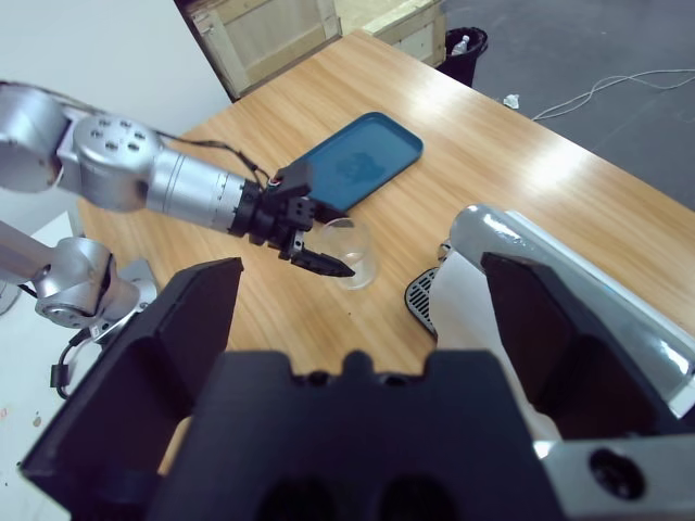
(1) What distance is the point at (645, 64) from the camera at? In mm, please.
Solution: 1581
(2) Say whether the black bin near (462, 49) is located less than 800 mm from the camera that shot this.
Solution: No
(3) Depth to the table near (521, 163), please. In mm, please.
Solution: 528
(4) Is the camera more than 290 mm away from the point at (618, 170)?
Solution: Yes
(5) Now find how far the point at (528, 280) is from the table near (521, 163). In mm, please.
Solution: 523
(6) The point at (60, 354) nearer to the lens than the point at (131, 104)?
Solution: Yes
